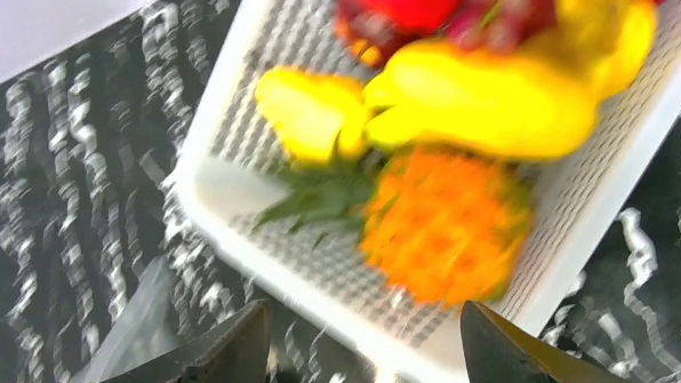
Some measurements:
### Picture the camera frozen in place: which way must the yellow banana seen at (491,101) move to reach the horizontal centre of the image?
(A) left
(B) right
A

### Assuming the camera doesn't move, which way should the orange pineapple seen at (446,228) be pushed sideways so it sits in the horizontal centre of the image?
(A) left
(B) right
A

### To bring the orange pineapple seen at (446,228) over to the yellow banana seen at (491,101), does the robot need to move it down or up in the image?
(A) down
(B) up
B

